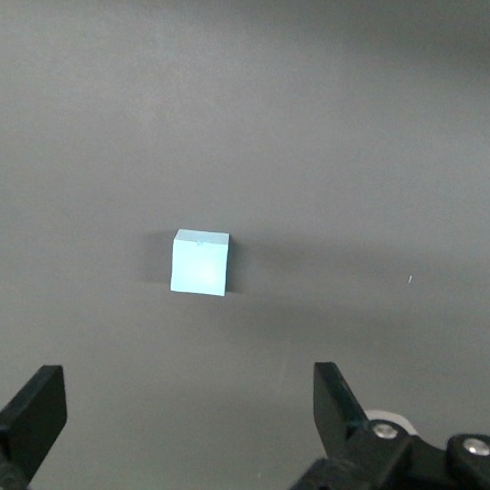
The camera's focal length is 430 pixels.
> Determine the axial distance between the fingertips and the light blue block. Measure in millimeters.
303 mm
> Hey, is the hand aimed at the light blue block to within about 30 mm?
Yes
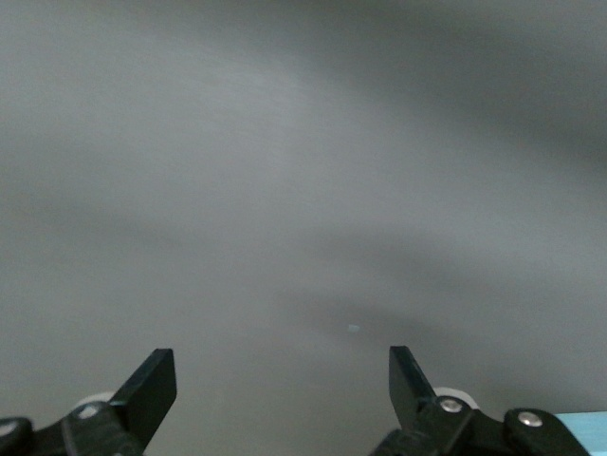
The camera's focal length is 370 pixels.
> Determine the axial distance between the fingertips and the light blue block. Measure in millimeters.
237 mm
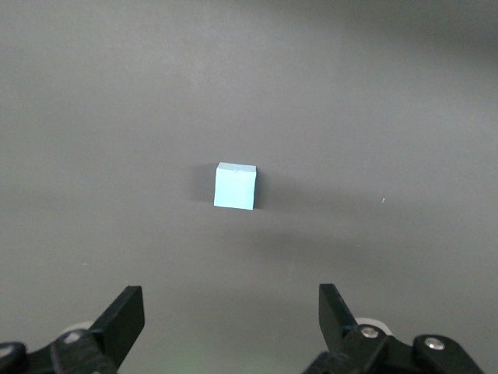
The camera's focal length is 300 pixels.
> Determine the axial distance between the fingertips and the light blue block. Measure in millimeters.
287 mm
